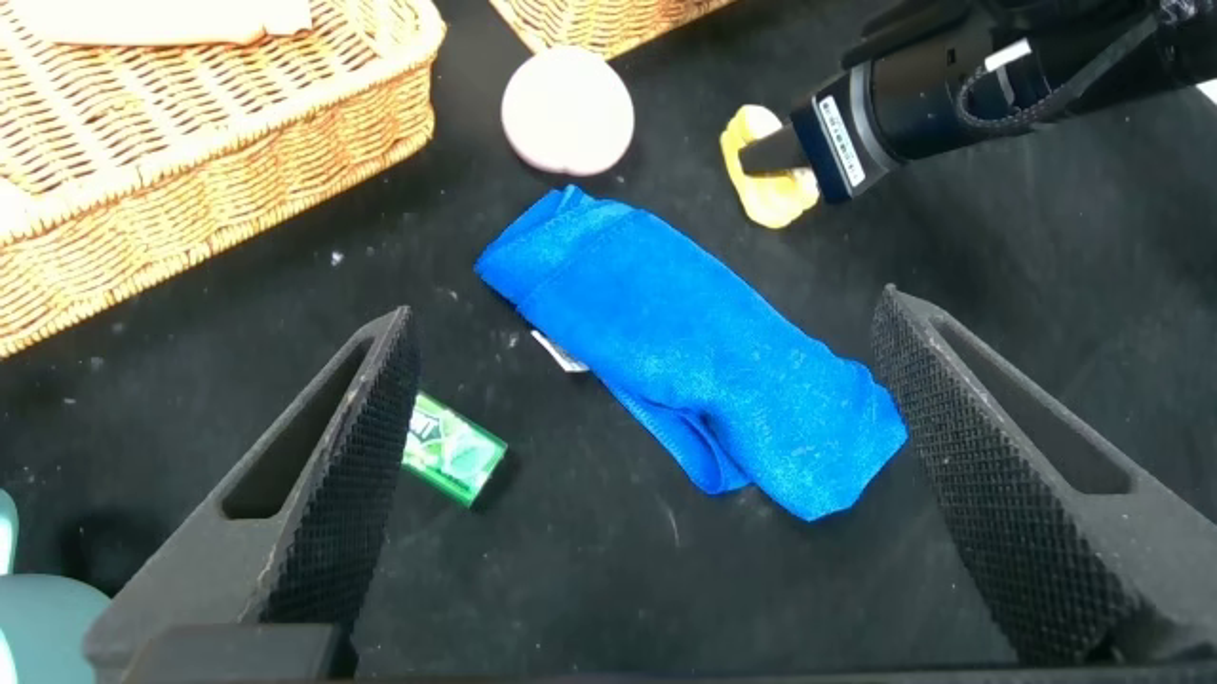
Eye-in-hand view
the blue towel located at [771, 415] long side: 198 millimetres.
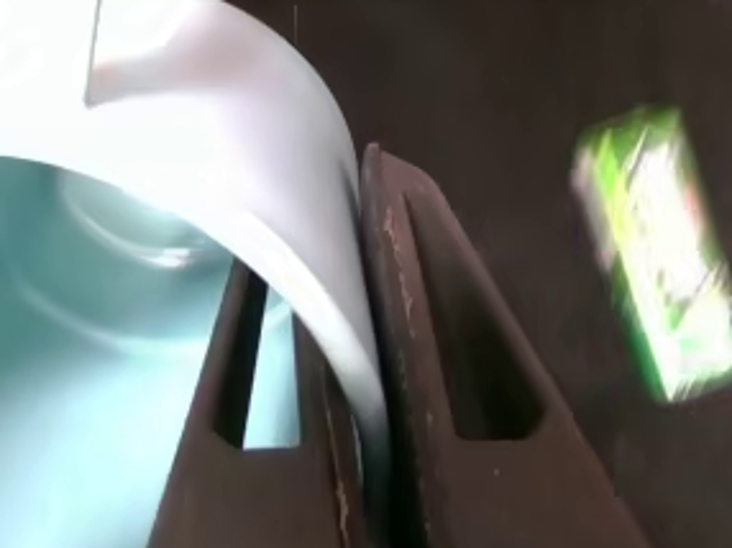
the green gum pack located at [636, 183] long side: 87 millimetres.
